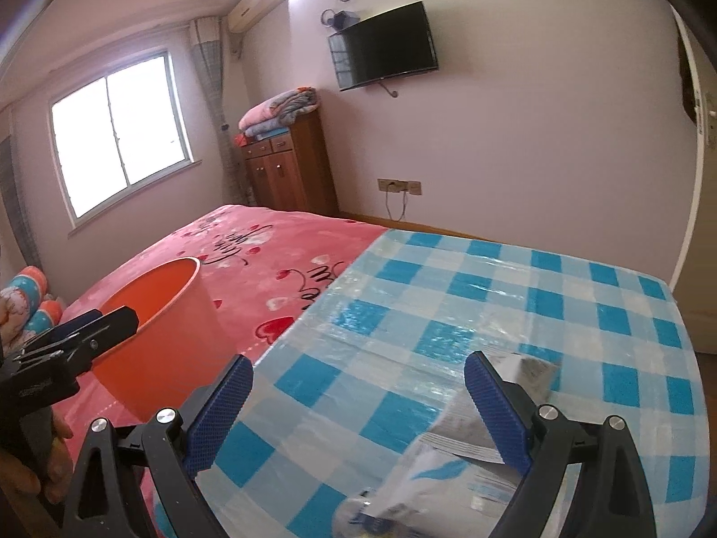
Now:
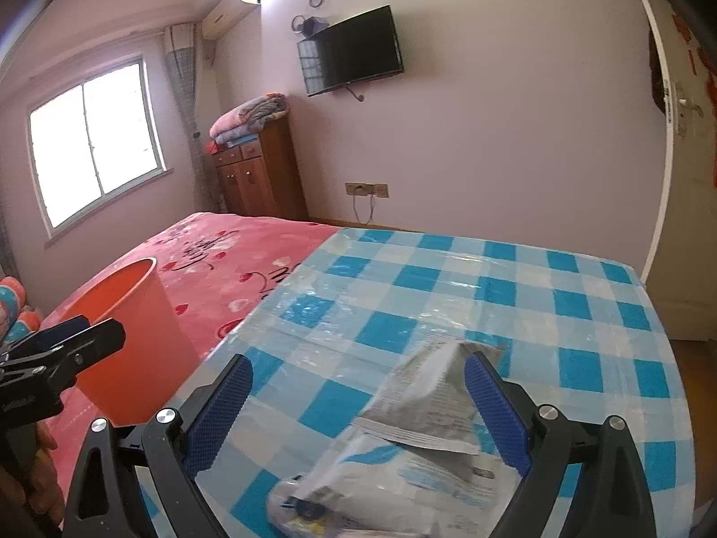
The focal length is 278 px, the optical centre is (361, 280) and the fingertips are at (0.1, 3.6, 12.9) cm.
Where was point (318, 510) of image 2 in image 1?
[384, 524]
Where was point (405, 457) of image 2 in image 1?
[473, 471]
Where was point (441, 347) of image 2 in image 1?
[501, 361]
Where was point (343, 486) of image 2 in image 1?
[418, 502]
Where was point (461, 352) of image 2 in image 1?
[522, 368]
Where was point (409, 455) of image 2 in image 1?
[477, 469]
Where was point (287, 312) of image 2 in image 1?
[339, 318]
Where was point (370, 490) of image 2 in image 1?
[443, 504]
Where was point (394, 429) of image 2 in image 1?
[463, 444]
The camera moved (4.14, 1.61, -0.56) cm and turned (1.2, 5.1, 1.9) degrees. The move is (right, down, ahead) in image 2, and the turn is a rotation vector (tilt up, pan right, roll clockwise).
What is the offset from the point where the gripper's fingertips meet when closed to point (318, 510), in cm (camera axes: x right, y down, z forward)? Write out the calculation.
Same point in image 1: (384, 524)
Lens distortion: too large to triangulate
Depth by eye ≈ 14.2 cm
Right of the camera ≈ -3.0 cm
Down from the camera ≈ 16.0 cm
Offset = (right, down, depth) - fingertips = (-3.0, 16.0, 14.2) - (0.1, 3.6, 12.9) = (-3.1, 12.4, 1.3) cm
Between the fingers? no
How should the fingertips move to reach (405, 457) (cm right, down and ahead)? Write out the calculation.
Same point in image 1: (473, 471)
Lens distortion: too large to triangulate
Depth by eye ≈ 16.1 cm
Right of the camera ≈ 3.0 cm
Down from the camera ≈ 12.1 cm
Offset = (right, down, depth) - fingertips = (3.0, 12.1, 16.1) - (0.1, 3.6, 12.9) = (2.9, 8.5, 3.2) cm
Between the fingers? no
